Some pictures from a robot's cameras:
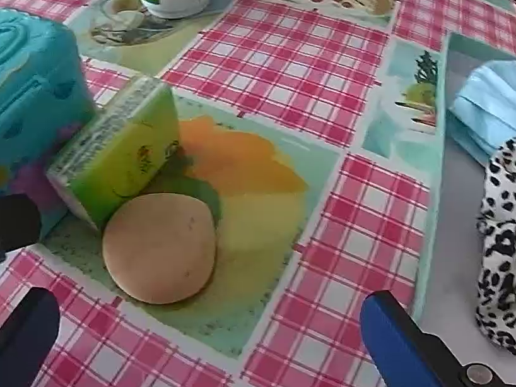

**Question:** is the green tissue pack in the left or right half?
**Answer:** left

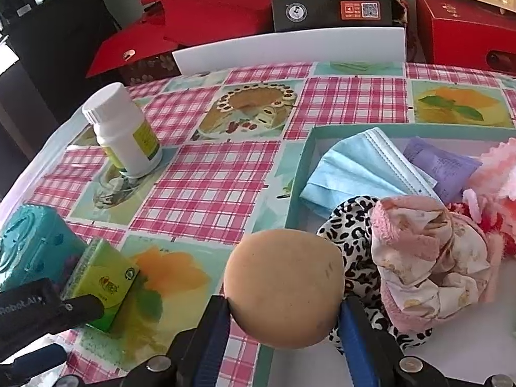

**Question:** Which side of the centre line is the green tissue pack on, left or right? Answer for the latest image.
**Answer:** left

